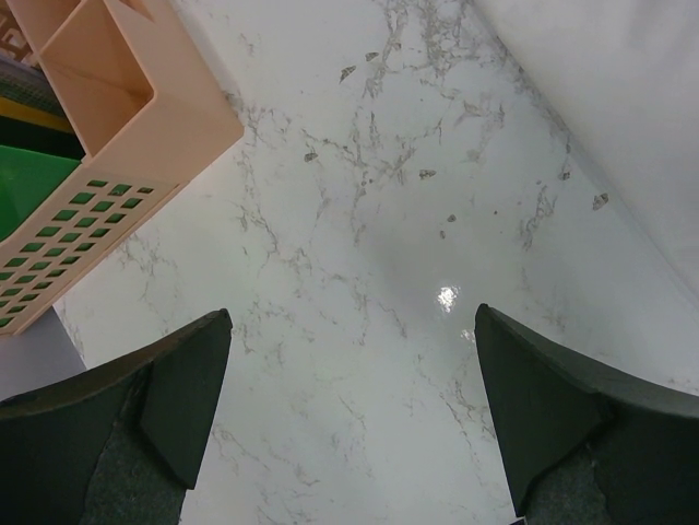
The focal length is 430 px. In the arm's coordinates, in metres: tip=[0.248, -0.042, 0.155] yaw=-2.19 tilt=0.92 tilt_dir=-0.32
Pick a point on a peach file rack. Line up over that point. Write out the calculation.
Peach file rack: at (149, 112)
Where the gripper would land: (431, 289)
Error right in the image ~ -0.147 m
Error up in the image ~ 0.106 m
Image right, in the arm's axes = (cos(yaw), sin(yaw)) = (cos(-2.19), sin(-2.19)) = (-0.580, -0.814)
Image up, in the arm's axes = (-sin(yaw), cos(yaw)) = (0.814, -0.580)
Move = error right * image right + error up * image up = -0.147 * (-0.580, -0.814) + 0.106 * (0.814, -0.580) = (0.172, 0.058) m
Goal = tip + move = (0.248, -0.042) + (0.172, 0.058) = (0.420, 0.016) m
Length of the move = sqrt(0.172**2 + 0.058**2) = 0.182 m
Lined up already (within 0.02 m)? 0.182 >= 0.02, so no
